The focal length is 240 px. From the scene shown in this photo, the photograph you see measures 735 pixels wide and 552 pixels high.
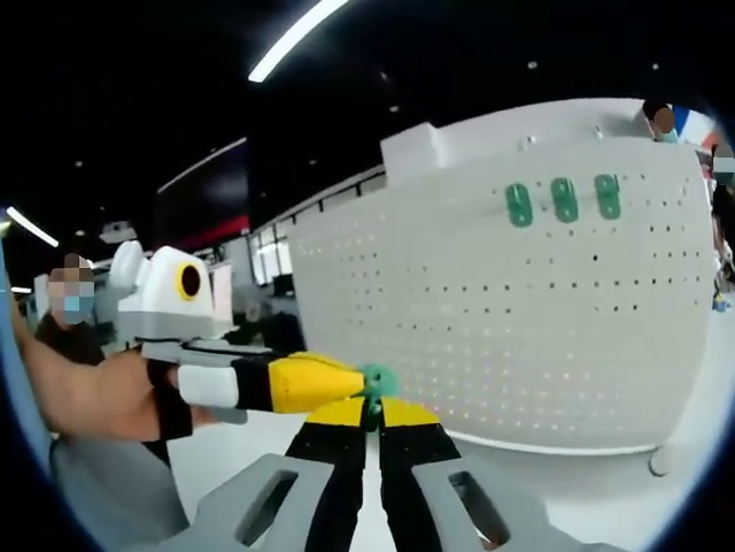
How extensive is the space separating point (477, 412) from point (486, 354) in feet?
0.298

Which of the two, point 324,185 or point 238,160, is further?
point 324,185

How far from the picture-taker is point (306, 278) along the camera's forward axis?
47.8cm

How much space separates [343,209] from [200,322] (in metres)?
0.284

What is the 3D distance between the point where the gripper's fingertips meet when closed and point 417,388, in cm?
24.1

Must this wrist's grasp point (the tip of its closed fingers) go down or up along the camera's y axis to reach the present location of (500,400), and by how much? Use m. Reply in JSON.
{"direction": "down", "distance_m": 0.092}

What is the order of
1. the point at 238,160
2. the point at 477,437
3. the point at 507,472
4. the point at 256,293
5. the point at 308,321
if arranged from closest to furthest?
the point at 507,472 < the point at 477,437 < the point at 308,321 < the point at 238,160 < the point at 256,293

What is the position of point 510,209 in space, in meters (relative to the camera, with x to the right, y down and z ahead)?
(0.143, -0.077, 0.214)

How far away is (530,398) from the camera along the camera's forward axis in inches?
8.85

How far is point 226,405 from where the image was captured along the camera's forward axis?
92mm

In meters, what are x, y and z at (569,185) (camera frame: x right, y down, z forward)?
(0.193, -0.096, 0.165)

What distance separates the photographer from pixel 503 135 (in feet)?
6.619

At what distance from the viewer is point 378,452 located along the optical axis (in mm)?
301

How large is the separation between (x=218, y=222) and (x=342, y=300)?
57.9 centimetres

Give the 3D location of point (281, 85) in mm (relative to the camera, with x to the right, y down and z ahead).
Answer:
(-820, -1814, 1558)

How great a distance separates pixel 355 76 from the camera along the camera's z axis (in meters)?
1.593

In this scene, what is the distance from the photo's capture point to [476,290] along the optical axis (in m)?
0.258

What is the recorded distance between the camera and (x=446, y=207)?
10.40 inches

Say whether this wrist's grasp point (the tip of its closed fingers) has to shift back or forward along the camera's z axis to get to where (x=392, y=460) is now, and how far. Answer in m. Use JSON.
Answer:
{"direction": "back", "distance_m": 0.069}

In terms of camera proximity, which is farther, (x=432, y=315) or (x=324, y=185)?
(x=324, y=185)

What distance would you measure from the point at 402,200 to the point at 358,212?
8.0 cm

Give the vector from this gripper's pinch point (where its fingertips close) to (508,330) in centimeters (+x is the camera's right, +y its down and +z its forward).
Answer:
(14.1, -0.4, 11.1)

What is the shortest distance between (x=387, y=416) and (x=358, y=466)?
1.43 inches

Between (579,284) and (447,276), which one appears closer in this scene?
(579,284)

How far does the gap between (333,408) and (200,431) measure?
479 mm

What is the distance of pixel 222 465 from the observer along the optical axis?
10.02 inches

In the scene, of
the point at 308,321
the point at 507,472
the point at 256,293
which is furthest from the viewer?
the point at 256,293
